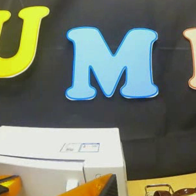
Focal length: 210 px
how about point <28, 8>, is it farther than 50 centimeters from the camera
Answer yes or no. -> yes
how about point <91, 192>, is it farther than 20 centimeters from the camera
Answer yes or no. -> no
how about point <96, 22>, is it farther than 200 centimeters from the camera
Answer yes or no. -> no
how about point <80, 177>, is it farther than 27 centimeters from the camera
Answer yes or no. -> yes
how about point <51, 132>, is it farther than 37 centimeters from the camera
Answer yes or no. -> yes
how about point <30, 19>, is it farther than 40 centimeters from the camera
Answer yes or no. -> yes
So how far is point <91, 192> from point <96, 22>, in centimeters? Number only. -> 73.5
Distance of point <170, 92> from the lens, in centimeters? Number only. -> 74.0
